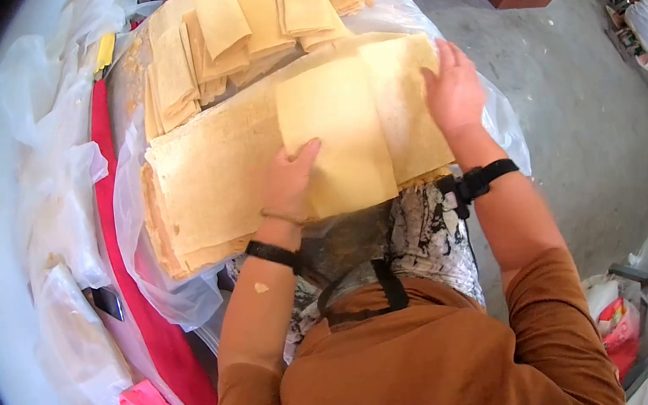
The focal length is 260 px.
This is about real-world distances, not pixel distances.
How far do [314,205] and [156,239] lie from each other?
17.49 inches

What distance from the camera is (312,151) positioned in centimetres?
38.5

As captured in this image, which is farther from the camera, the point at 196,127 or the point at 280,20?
the point at 196,127

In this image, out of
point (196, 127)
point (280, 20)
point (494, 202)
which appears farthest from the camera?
point (196, 127)

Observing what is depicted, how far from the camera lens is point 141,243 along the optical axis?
1.747 ft

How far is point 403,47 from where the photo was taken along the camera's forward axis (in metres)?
0.393

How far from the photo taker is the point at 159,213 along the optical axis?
21.10 inches

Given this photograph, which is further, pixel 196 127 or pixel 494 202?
pixel 196 127

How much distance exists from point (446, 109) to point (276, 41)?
360mm

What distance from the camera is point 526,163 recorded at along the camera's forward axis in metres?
0.451

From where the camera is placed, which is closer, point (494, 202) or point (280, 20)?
point (494, 202)

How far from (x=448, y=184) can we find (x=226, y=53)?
1.575 feet

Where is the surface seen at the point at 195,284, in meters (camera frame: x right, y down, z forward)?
(-0.344, 0.207, 0.605)

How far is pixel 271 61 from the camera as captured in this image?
1.646 ft

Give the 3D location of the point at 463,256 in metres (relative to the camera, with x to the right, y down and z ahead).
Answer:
(0.256, 0.099, 0.427)

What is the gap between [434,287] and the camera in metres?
0.399

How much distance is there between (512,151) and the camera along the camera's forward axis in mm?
470

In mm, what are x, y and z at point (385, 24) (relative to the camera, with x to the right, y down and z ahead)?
(124, -406, 482)

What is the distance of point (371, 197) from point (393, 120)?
13.8 centimetres

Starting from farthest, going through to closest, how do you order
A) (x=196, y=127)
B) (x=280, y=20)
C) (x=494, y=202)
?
1. (x=196, y=127)
2. (x=280, y=20)
3. (x=494, y=202)

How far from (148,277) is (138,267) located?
0.122 feet

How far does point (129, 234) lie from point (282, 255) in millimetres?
697

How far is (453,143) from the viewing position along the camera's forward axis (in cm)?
32.2
